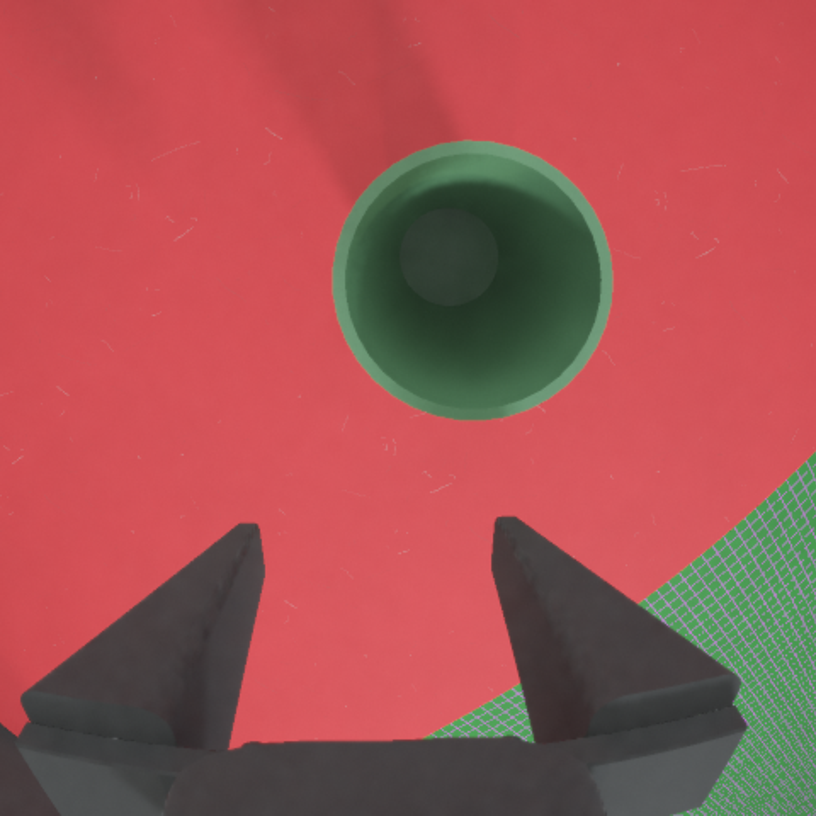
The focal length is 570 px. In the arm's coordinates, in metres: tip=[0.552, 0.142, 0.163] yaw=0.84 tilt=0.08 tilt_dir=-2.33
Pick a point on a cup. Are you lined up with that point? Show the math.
Cup: pixel (473, 281)
Going straight down, the gripper lands at: (393, 417)
Error right in the picture: about 0.034 m
Error up in the picture: about 0.060 m
Picture right, in the arm's axes = (cos(yaw), sin(yaw)) = (cos(0.84), sin(0.84)) = (0.667, 0.745)
Picture up, in the arm's axes = (-sin(yaw), cos(yaw)) = (-0.745, 0.667)
Move = error right * picture right + error up * picture up = 0.034 * (0.667, 0.745) + 0.060 * (-0.745, 0.667) = (-0.022, 0.065) m
New position = tip + move = (0.552, 0.142) + (-0.022, 0.065) = (0.530, 0.207) m
Length of the move = sqrt((-0.022)^2 + 0.065^2) = 0.069 m
Lined up (within 0.02 m)? 0.069 >= 0.02, so no
